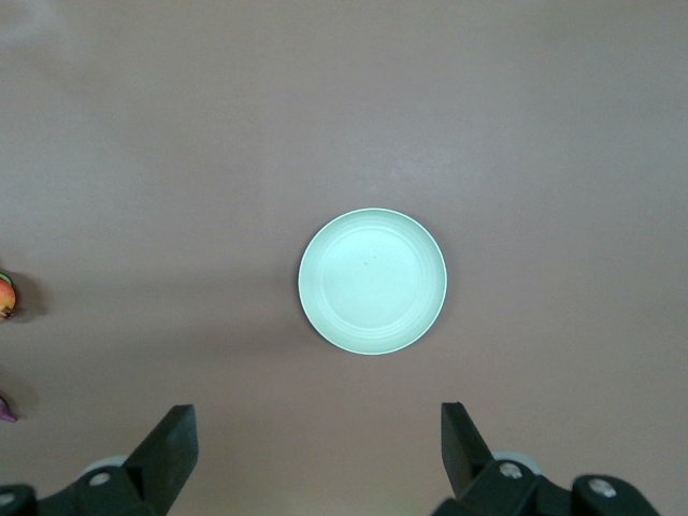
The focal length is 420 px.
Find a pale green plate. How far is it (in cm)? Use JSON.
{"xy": [373, 280], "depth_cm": 64.4}
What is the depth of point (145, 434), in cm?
67.6
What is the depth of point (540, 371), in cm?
67.0
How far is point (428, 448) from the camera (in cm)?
68.4
